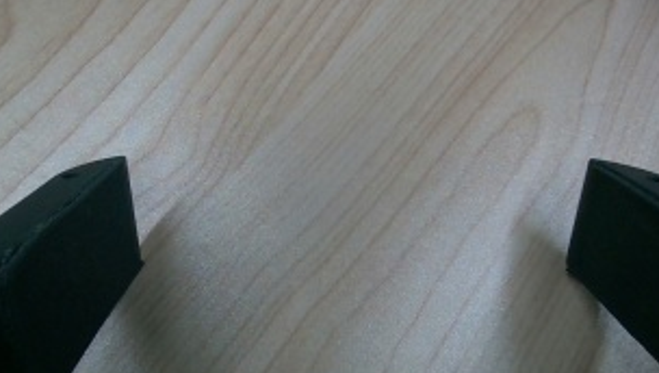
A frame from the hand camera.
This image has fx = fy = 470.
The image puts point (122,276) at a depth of 8 cm.
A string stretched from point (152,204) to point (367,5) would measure 8 cm.
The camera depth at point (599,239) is 9 cm.
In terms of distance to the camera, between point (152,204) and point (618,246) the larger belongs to point (152,204).
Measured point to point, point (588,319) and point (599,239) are 2 cm apart.
